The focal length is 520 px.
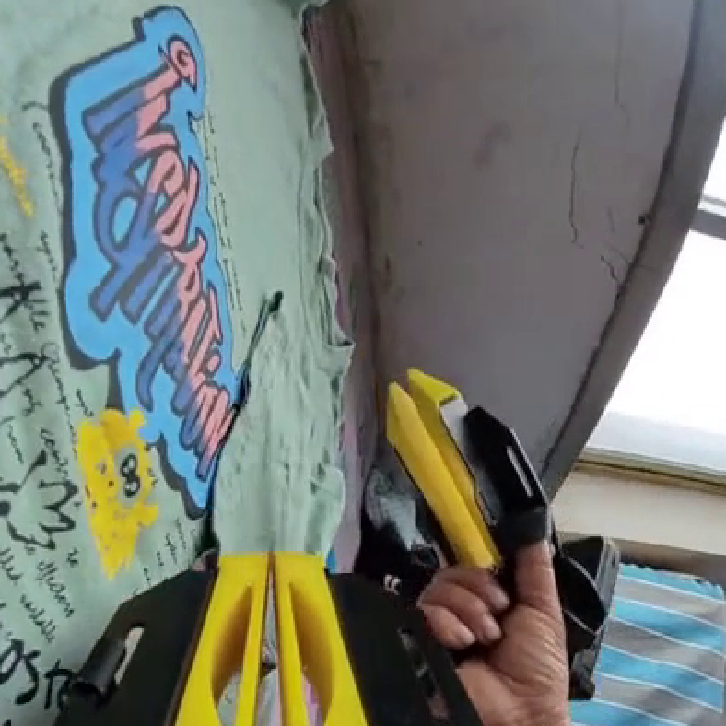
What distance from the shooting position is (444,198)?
2.585ft

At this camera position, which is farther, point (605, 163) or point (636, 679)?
point (636, 679)

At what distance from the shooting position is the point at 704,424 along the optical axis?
1348mm

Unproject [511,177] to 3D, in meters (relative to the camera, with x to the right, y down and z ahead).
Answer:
(0.212, -0.271, 0.747)

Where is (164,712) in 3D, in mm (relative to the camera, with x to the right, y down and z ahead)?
(-30, 53, 63)

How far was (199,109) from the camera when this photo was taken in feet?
0.700

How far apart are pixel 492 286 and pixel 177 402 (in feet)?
2.513

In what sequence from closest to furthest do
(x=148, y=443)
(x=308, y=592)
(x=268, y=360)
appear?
(x=308, y=592) < (x=148, y=443) < (x=268, y=360)

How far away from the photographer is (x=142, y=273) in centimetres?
16.7

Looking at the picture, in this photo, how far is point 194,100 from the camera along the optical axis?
207 mm

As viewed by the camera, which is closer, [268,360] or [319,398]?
[268,360]

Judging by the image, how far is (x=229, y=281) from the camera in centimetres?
25.1

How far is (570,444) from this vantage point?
3.663ft

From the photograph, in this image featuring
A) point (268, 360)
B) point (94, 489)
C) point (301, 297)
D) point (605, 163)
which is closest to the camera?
point (94, 489)

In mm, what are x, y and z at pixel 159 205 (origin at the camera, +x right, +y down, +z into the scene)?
(-68, -60, 179)

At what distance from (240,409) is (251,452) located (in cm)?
2.9

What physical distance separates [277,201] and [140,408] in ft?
0.686

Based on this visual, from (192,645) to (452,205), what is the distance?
0.789 m

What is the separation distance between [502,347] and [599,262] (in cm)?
24.6

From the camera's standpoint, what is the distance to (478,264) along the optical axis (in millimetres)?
865

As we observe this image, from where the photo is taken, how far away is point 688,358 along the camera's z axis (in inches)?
47.14

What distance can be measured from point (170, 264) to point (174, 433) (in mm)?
64

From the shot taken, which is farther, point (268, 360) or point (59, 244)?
point (268, 360)
